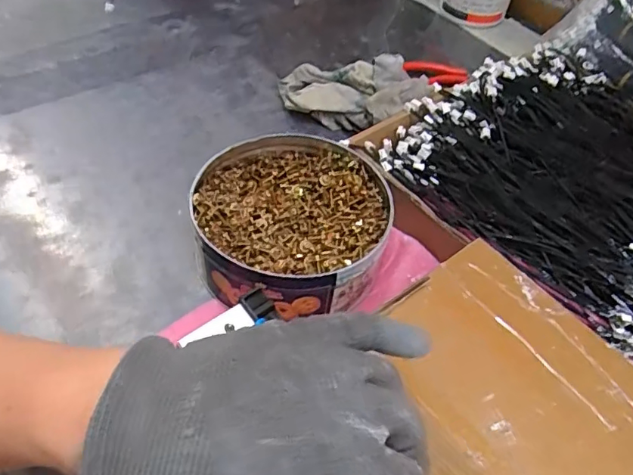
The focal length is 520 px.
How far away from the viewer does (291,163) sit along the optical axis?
0.442 metres

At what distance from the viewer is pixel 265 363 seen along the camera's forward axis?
7.84 inches

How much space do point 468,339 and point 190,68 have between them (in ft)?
1.405

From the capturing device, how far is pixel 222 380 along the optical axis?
0.634 ft

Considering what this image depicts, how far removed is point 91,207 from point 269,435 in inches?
13.30

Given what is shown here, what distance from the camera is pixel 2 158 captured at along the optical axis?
1.541 ft

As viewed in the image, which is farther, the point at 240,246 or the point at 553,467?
the point at 240,246

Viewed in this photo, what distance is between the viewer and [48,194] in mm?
451

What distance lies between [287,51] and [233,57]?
0.219 feet

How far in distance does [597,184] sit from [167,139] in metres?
0.393

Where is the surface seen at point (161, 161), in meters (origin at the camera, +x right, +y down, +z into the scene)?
(-0.144, -0.071, 0.488)

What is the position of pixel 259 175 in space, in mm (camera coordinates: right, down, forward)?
(-47, -52, 438)

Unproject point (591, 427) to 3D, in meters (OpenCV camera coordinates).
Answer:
(0.154, 0.106, 0.293)

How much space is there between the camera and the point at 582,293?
40.5 centimetres

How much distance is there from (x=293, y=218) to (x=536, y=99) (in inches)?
10.72

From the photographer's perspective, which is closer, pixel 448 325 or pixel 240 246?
pixel 448 325

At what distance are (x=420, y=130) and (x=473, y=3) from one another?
29.9 cm

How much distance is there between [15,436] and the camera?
0.198 meters

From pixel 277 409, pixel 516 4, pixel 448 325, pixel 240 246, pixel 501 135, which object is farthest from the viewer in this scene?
pixel 516 4

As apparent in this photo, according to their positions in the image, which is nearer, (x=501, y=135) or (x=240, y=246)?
(x=240, y=246)

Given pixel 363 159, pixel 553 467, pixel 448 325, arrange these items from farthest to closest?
pixel 363 159, pixel 448 325, pixel 553 467

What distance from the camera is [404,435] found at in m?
0.204

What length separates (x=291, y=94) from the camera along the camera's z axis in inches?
20.68
